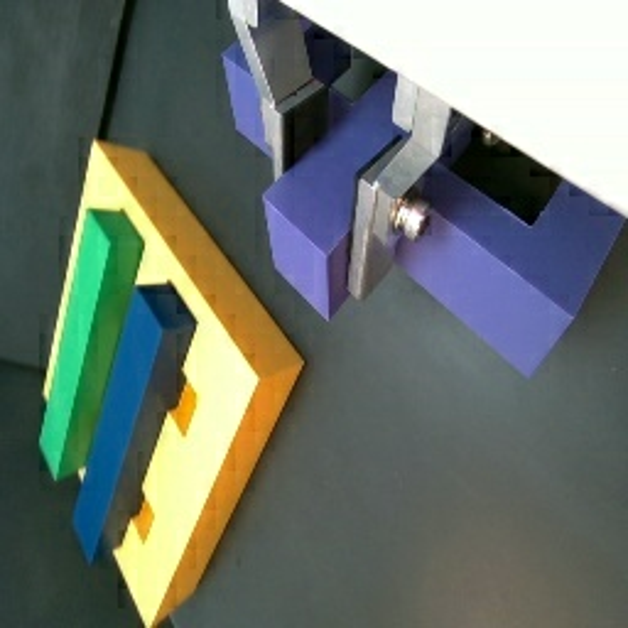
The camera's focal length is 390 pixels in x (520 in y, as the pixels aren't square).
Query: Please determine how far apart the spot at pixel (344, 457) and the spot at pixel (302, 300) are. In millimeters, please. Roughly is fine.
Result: 89
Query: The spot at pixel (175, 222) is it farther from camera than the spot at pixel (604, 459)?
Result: Yes.
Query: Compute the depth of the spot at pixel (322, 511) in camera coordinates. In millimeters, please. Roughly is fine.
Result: 286
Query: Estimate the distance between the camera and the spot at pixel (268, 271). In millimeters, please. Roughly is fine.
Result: 299
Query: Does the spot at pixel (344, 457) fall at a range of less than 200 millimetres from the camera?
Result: No.
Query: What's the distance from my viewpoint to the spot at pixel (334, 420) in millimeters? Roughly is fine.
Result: 274
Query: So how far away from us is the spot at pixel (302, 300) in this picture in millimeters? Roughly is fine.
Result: 282
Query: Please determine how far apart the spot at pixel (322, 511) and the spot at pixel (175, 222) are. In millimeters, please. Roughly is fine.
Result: 207
